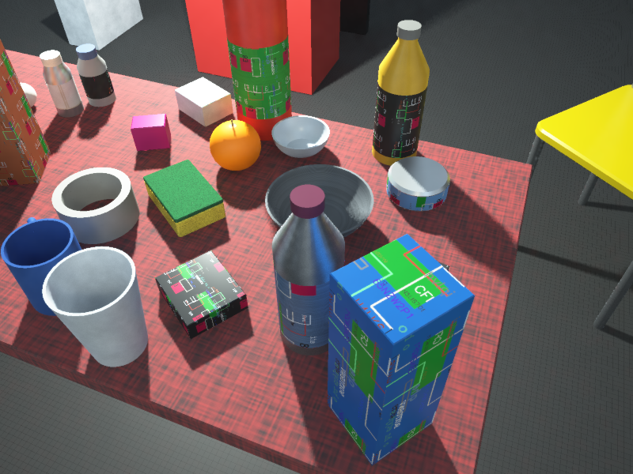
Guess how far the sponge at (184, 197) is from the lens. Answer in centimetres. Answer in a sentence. Its depth is about 71.3 centimeters.
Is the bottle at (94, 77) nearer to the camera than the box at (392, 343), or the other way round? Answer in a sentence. The box is closest.
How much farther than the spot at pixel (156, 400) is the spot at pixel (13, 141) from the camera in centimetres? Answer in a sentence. That's about 18.3 centimeters.
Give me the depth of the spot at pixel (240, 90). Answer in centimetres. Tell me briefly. Roughly 80.3 centimeters from the viewpoint.
